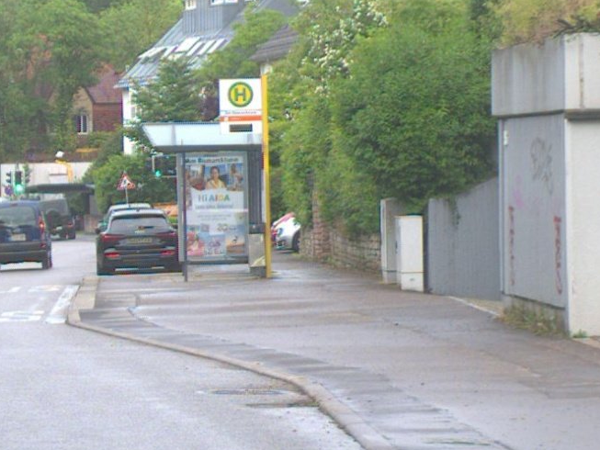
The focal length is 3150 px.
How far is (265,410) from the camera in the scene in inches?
905

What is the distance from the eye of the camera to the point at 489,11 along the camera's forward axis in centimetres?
5347

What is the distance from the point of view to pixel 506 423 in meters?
20.5

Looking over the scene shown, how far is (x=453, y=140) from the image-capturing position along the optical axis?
46.0 meters

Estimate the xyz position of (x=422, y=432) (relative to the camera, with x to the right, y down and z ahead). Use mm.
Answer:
(778, 1308, 20081)

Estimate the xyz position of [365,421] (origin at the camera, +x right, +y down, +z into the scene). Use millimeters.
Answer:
(449, 1334, 21555)

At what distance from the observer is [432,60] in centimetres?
4674

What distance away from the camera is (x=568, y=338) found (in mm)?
30808

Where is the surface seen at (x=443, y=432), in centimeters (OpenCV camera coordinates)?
(91, 130, 1994)

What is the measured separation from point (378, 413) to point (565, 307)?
11.7 metres

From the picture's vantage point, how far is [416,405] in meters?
22.7

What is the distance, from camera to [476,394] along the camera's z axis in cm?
2346

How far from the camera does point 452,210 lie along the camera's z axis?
46.4 metres
